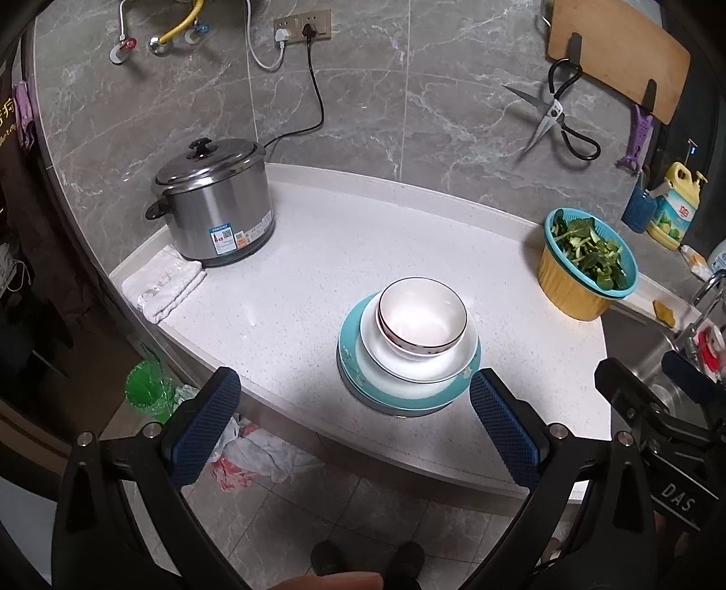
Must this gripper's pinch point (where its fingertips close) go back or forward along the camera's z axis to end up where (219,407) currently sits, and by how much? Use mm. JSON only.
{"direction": "back", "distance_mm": 43}

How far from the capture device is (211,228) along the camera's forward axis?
1.521ft

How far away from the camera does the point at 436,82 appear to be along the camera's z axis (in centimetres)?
46.2

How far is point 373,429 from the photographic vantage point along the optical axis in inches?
13.02

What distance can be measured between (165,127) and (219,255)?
1.152ft

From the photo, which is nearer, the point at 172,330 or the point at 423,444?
the point at 423,444

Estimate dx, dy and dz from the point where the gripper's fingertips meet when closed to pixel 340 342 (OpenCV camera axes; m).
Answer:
(-0.020, 0.033, 0.241)

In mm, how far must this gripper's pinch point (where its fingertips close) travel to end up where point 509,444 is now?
79

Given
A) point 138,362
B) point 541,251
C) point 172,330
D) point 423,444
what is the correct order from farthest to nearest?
point 138,362 → point 541,251 → point 172,330 → point 423,444

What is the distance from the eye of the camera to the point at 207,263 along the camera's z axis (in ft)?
1.70

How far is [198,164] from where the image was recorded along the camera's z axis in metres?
0.42

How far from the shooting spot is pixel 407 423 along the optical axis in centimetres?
33.6

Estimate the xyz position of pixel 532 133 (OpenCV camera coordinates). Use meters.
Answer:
(0.380, -0.340, 0.441)

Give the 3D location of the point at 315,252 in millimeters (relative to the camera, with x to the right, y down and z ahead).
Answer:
(-85, -83, 572)

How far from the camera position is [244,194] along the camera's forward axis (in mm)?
476

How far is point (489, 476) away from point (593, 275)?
15.60 inches

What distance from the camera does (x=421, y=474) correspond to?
0.30 metres

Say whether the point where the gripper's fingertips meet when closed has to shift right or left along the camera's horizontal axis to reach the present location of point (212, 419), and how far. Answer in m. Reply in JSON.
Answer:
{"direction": "left", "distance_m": 0.050}

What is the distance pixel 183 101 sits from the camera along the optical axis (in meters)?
0.46

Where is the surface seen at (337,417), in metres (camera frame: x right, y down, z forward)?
(-0.024, 0.165, 0.342)

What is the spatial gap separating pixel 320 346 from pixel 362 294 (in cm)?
12.6

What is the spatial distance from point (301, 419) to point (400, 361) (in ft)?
0.50

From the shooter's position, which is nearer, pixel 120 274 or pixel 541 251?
pixel 120 274

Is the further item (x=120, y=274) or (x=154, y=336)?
(x=154, y=336)

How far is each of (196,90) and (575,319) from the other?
3.322 ft

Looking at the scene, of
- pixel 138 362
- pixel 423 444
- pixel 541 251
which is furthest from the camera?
pixel 138 362

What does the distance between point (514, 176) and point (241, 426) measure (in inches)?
51.28
